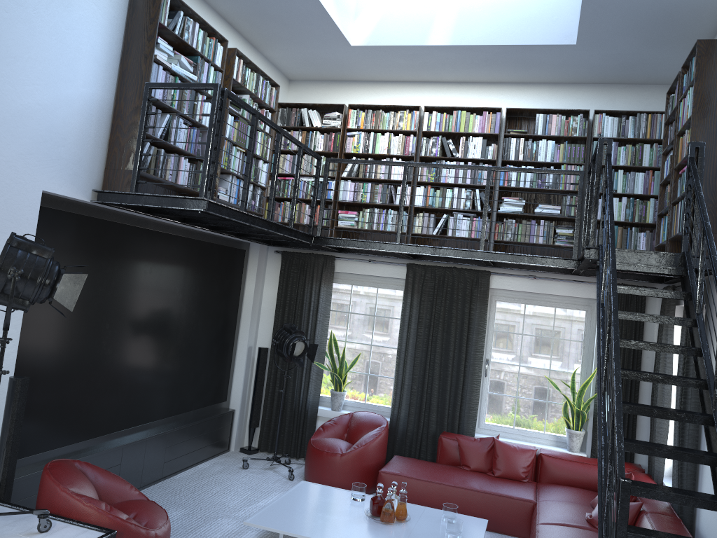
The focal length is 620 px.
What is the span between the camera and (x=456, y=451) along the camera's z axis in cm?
633

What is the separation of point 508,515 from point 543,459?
85 centimetres

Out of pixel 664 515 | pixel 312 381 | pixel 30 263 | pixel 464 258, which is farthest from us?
pixel 312 381

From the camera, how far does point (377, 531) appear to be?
4628 mm

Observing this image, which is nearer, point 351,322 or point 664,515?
point 664,515

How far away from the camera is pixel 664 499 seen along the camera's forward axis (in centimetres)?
307

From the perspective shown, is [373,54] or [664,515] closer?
[664,515]

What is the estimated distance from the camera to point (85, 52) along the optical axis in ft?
14.5

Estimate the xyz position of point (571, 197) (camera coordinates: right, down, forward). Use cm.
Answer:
(229, -51, 669)

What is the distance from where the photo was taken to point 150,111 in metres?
4.78

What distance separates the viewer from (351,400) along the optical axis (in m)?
7.28

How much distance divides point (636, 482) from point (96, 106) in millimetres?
4266

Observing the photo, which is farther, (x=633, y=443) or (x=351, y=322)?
(x=351, y=322)

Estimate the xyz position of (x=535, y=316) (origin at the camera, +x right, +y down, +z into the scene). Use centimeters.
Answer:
(195, 80, 680)

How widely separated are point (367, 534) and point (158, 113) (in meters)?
3.44

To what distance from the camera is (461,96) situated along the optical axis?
7.15 metres

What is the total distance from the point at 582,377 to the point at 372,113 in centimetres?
371

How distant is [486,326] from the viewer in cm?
676

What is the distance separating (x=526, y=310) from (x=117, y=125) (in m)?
4.56

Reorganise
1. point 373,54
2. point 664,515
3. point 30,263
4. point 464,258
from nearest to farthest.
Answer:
point 30,263, point 664,515, point 464,258, point 373,54

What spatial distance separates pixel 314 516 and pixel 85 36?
3929 millimetres

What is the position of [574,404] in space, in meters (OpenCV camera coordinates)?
(2.15, 1.60, 6.18)

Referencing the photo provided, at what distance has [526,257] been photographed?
19.2 ft
